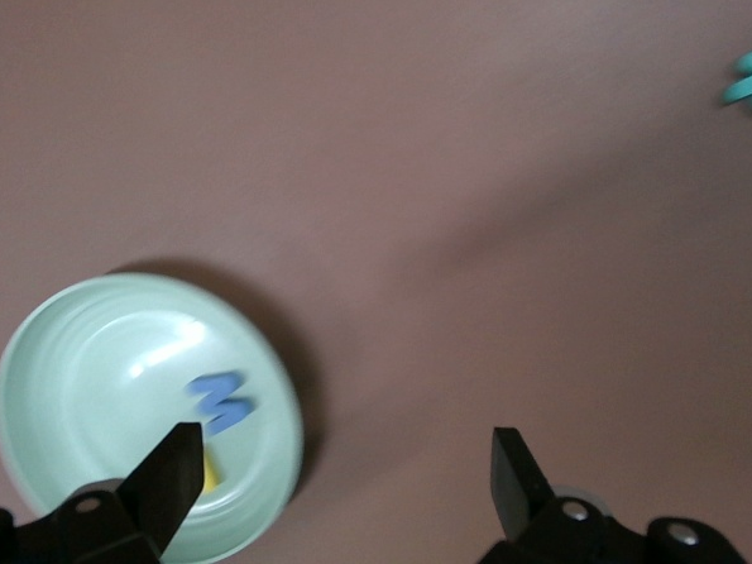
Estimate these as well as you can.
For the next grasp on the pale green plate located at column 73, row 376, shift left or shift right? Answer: Left
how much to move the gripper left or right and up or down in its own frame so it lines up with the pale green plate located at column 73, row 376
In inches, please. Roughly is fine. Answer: 8 inches left, 1 inch down
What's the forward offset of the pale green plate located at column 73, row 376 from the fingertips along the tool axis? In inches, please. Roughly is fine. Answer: Approximately 6 inches
